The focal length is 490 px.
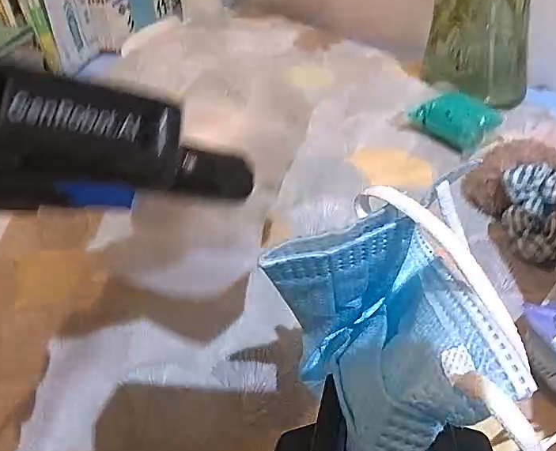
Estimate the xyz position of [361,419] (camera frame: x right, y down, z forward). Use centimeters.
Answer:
(1.6, 3.9, 9.2)

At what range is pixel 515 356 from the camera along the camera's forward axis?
8.1 centimetres

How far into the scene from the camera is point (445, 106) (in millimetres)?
326

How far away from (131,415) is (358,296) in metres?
0.15

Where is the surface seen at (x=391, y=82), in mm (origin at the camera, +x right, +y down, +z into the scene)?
(93, -124, 398)

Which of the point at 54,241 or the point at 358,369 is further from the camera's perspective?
the point at 54,241

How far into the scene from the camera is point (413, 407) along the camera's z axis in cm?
8.4

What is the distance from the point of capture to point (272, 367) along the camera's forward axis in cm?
21.7

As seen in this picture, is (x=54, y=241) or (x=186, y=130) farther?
(x=186, y=130)

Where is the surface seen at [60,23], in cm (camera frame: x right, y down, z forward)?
(-25.5, -22.8, 48.3)

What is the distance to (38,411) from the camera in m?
0.21

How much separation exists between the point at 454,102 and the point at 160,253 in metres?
0.22

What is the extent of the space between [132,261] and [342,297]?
199 mm

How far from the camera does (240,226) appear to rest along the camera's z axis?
289 mm

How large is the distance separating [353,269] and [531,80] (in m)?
0.40

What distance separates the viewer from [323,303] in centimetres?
10.9

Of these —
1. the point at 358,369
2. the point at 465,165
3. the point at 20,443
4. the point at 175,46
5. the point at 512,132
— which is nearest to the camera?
the point at 358,369

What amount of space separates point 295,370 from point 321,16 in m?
0.44

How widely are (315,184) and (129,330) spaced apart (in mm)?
146

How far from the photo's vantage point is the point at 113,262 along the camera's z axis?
0.917ft

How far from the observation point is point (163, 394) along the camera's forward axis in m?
0.21

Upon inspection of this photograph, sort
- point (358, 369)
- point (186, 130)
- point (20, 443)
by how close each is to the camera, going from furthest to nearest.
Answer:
point (186, 130), point (20, 443), point (358, 369)

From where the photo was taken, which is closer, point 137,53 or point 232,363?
point 232,363
